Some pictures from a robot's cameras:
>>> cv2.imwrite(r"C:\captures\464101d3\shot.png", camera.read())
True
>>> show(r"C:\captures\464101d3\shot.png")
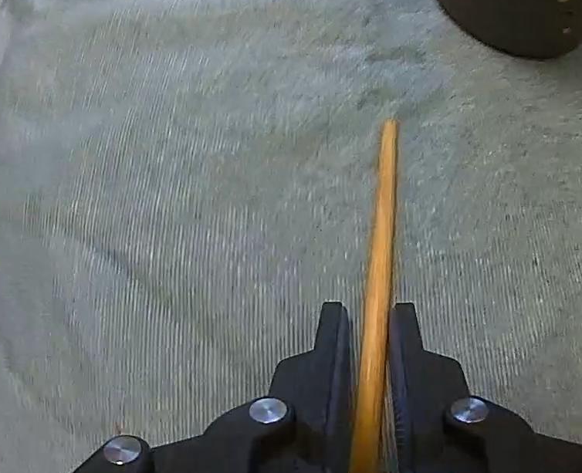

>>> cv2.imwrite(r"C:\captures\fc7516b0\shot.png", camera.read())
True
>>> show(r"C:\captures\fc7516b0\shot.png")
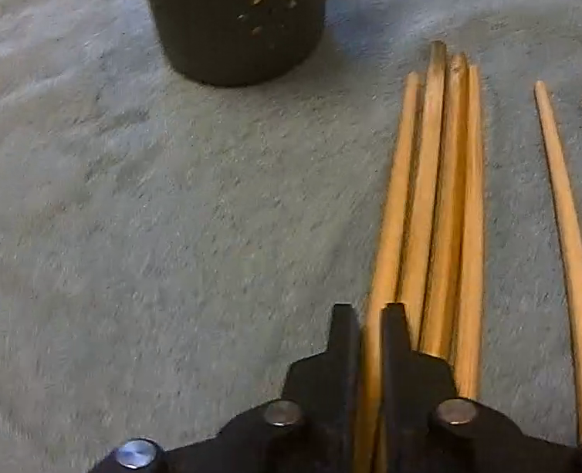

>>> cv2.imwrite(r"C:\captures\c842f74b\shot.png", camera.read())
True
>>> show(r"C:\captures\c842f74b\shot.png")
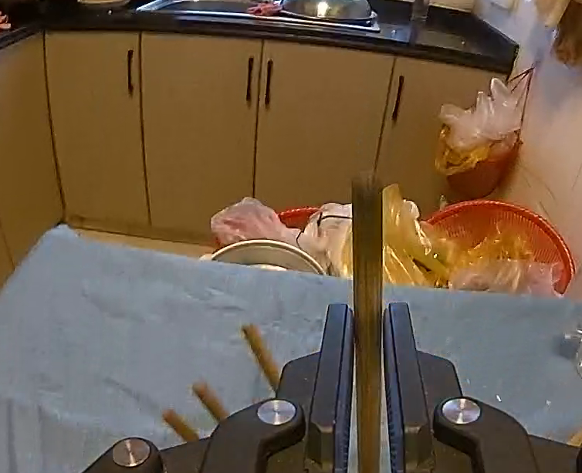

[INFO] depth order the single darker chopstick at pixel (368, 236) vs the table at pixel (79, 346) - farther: the table
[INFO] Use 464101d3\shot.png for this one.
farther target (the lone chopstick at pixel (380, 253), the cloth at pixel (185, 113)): the cloth
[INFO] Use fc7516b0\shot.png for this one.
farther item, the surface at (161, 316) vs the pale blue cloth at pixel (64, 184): the pale blue cloth at pixel (64, 184)
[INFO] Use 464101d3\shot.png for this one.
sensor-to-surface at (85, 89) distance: 16.0 centimeters
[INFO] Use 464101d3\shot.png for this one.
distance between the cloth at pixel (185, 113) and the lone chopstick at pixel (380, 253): 7.9 centimeters
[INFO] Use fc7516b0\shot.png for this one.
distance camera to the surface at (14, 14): 22.8 centimeters
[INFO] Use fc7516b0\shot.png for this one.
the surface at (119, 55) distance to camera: 19.8 centimeters
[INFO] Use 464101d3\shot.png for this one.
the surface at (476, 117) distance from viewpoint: 14.4 centimeters
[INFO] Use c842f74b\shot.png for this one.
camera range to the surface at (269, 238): 82.7 centimeters
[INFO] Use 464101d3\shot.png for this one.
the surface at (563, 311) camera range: 11.9 centimeters
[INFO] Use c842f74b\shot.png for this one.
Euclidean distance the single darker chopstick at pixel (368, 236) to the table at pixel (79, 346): 36.5 centimeters
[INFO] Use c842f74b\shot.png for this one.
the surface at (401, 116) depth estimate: 129.1 centimeters
